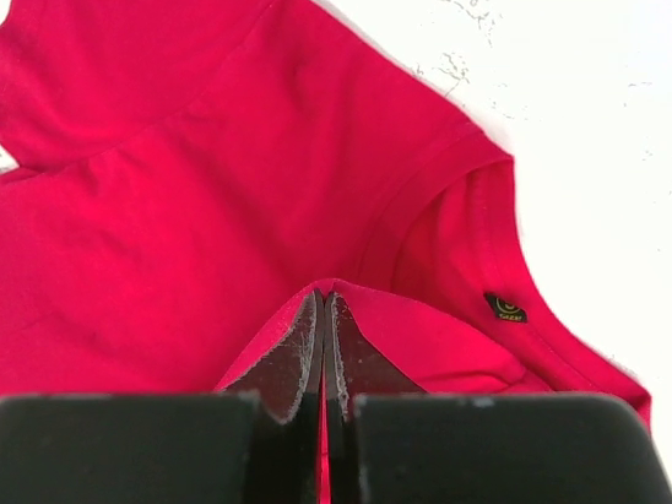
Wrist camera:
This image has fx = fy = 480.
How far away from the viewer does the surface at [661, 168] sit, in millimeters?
around 228 mm
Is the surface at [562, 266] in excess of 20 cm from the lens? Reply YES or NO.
YES
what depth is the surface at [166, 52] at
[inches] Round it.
around 11 in
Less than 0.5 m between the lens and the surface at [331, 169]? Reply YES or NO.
YES
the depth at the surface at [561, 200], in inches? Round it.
around 9 in
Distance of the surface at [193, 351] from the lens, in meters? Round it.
around 0.29 m
